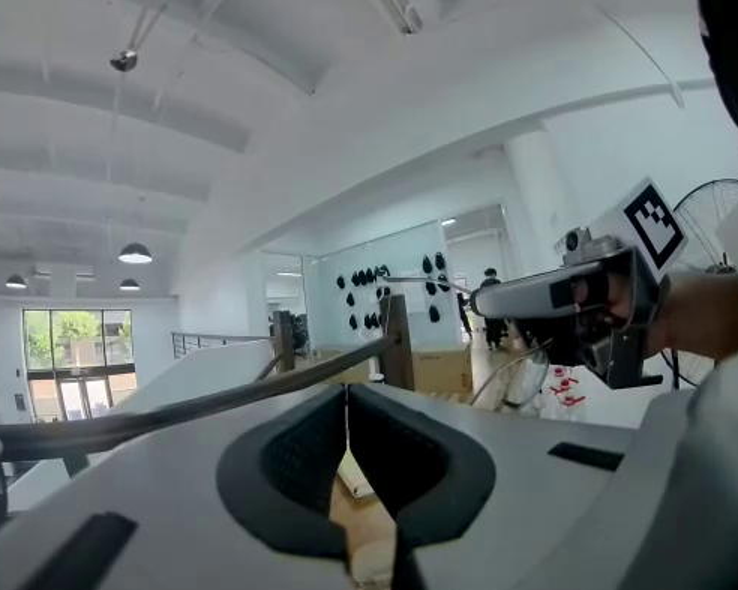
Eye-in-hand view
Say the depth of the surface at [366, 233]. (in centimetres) roughly 385.2 cm
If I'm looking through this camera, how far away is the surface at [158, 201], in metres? roughly 2.911 m
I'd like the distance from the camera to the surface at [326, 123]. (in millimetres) roughly 1751 mm
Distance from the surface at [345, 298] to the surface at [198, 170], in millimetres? roughly 3403 mm
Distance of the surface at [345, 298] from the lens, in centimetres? roughly 412.1 cm
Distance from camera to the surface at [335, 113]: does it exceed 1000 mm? yep
